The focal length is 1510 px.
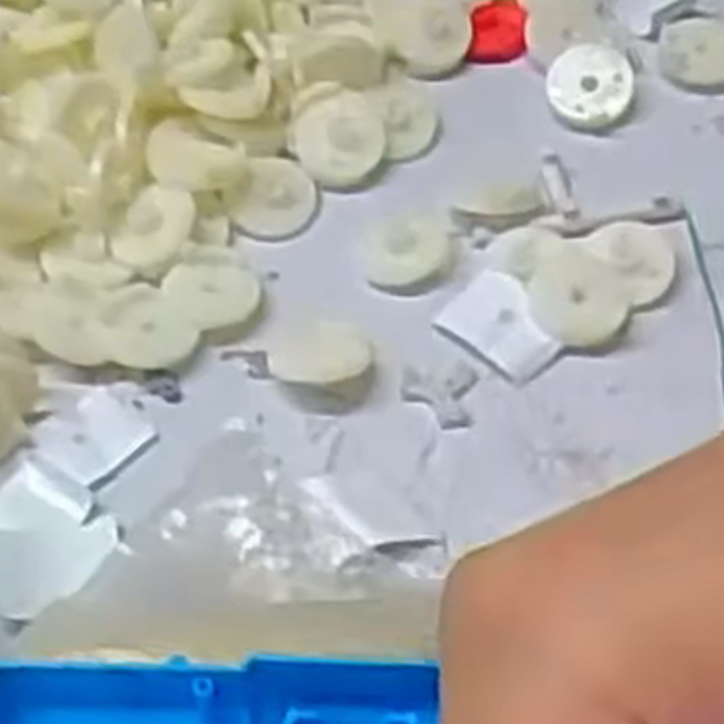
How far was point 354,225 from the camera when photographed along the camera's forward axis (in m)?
0.377

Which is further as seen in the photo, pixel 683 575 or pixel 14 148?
pixel 14 148

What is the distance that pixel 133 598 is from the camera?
296 millimetres

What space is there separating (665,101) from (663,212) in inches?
1.76

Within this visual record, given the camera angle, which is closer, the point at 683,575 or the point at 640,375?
the point at 683,575

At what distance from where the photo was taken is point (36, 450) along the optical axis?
33.6cm

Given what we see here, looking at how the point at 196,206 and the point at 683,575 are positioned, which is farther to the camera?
the point at 196,206

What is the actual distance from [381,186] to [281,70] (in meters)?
0.043

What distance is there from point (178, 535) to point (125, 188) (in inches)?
4.01

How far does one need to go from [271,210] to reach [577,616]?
22.4 centimetres

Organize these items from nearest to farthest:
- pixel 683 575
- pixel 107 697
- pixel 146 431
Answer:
1. pixel 683 575
2. pixel 107 697
3. pixel 146 431

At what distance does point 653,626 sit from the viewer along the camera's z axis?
0.169 meters

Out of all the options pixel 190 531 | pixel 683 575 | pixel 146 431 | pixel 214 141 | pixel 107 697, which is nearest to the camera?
pixel 683 575

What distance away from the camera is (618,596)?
17.2 centimetres

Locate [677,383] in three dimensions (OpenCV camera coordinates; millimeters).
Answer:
(72, 5, 346)

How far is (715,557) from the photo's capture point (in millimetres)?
175

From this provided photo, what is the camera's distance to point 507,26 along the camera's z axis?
0.417 m

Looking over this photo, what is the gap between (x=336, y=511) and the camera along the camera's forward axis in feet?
1.029

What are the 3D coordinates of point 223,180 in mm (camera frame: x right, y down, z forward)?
(-34, -45, 376)

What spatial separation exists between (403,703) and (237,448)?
80mm

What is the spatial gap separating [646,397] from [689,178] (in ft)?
0.230

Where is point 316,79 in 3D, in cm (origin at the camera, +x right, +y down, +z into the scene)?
(-1.2, -7.3, 39.1)

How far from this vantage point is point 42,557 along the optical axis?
0.320 m
